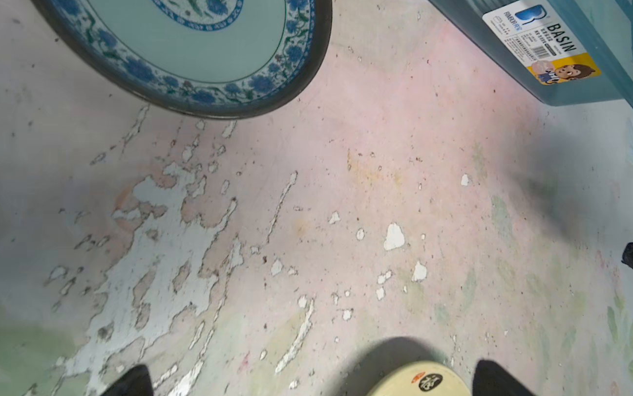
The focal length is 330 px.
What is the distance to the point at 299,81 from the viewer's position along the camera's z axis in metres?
0.18

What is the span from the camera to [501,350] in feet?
0.99

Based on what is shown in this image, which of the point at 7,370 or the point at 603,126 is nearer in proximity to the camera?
the point at 7,370

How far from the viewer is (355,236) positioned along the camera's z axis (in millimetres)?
217

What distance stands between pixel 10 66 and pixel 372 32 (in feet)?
0.68

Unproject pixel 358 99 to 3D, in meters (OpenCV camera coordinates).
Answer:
(0.029, -0.064, 0.226)

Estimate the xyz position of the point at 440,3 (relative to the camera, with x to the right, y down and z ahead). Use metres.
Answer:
(0.104, -0.154, 0.270)

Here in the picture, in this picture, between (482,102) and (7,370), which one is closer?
(7,370)

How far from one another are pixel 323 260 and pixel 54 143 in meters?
0.14

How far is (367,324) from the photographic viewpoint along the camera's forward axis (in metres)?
0.22

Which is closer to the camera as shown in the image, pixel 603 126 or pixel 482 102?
pixel 482 102

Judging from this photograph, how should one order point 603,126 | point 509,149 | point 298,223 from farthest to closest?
point 603,126
point 509,149
point 298,223

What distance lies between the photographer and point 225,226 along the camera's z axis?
0.555ft

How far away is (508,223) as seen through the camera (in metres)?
0.32

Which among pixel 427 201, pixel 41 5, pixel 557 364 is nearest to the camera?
pixel 41 5

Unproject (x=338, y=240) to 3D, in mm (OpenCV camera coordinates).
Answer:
(14, 25, 209)

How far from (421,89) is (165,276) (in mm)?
223

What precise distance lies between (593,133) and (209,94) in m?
0.55

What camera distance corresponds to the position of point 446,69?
284 mm

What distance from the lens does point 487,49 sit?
1.002 feet

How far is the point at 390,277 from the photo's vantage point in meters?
0.23

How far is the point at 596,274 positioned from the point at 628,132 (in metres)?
0.29
